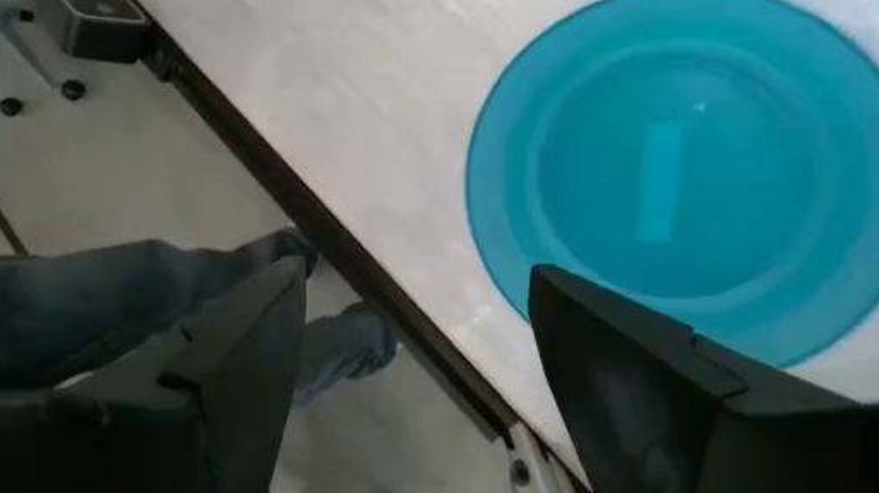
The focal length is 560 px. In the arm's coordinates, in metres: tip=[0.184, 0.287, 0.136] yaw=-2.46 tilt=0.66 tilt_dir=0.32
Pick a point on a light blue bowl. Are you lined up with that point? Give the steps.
Light blue bowl: at (691, 156)
Spot straight below the gripper: (602, 193)
Offset right in the image ≈ 0.030 m
Offset up in the image ≈ 0.017 m
Image right, in the arm's axes = (cos(yaw), sin(yaw)) = (cos(-2.46), sin(-2.46)) = (-0.777, -0.630)
Image up, in the arm's axes = (-sin(yaw), cos(yaw)) = (0.630, -0.777)
Move = offset right · image right + offset up · image up = 0.030 · (-0.777, -0.630) + 0.017 · (0.630, -0.777) = (-0.013, -0.032) m
New position = tip + move = (0.184, 0.287) + (-0.013, -0.032) = (0.171, 0.255) m
Length of the move = √((-0.013)² + (-0.032)²) = 0.035 m
Lined up (within 0.02 m)? 0.035 ≥ 0.02, so no
